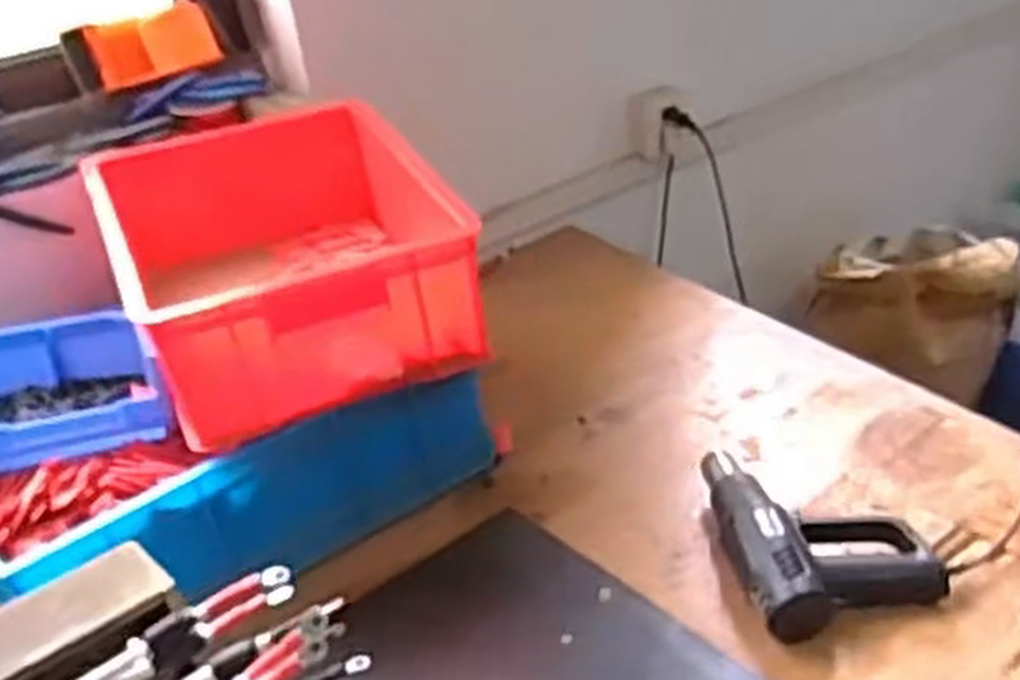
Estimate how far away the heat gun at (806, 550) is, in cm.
106.7
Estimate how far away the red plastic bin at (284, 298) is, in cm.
110.7
